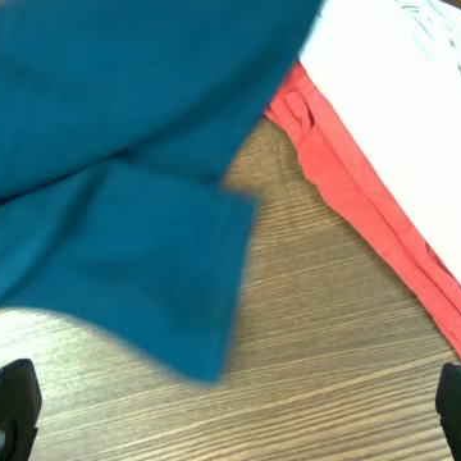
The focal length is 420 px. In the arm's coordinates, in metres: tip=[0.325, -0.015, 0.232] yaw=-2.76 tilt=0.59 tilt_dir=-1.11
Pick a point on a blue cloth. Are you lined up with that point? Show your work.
Blue cloth: at (44, 129)
Going straight down, the gripper lands at: (263, 320)
Error right in the image ~ -0.186 m
Error up in the image ~ 0.156 m
Image right, in the arm's axes = (cos(yaw), sin(yaw)) = (cos(-2.76), sin(-2.76)) = (-0.928, -0.372)
Image up, in the arm's axes = (-sin(yaw), cos(yaw)) = (0.372, -0.928)
Move = error right * image right + error up * image up = -0.186 * (-0.928, -0.372) + 0.156 * (0.372, -0.928) = (0.231, -0.076) m
Target = tip + move = (0.325, -0.015) + (0.231, -0.076) = (0.556, -0.091) m
Length of the move = sqrt(0.231**2 + (-0.076)**2) = 0.243 m
Lined up (within 0.02 m)? 0.243 >= 0.02, so no
